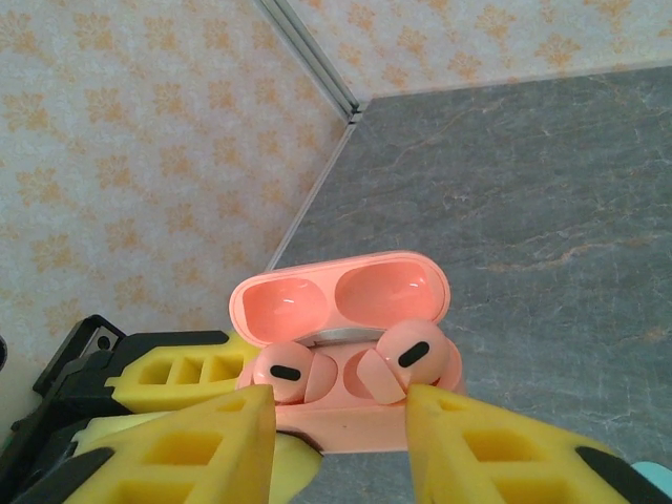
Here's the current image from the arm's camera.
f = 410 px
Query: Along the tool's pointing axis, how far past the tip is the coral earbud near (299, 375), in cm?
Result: About 1.1 centimetres.
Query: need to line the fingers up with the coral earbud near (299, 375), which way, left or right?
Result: My answer: left.
